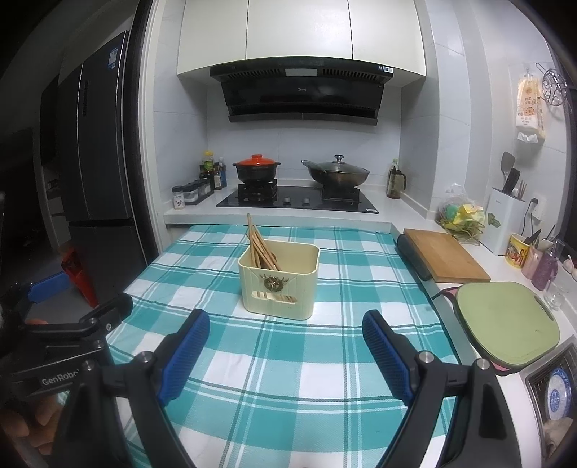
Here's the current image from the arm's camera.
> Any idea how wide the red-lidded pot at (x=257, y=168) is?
Roughly 0.200 metres
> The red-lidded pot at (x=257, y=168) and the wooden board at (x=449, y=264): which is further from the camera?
The red-lidded pot
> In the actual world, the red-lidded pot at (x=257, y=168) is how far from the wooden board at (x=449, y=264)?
Roughly 0.913 metres
